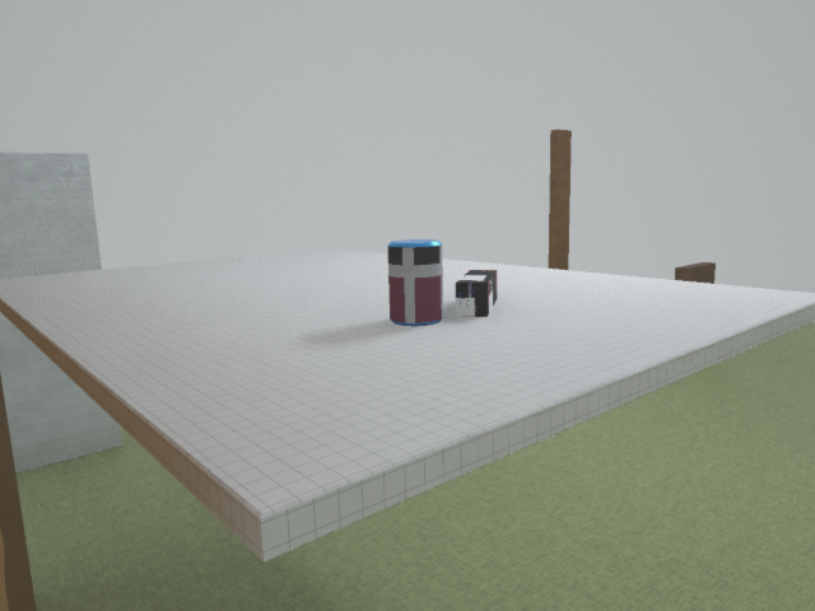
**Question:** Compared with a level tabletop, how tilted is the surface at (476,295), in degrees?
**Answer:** 90 deg

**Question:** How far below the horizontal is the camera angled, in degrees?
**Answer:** 10 deg

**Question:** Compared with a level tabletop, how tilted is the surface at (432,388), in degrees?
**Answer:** 0 deg

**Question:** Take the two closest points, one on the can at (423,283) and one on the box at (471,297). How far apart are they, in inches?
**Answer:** 1 inch

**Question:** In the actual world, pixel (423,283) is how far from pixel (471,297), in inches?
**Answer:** 4 inches

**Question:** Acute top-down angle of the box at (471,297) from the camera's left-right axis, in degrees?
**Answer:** 76 deg

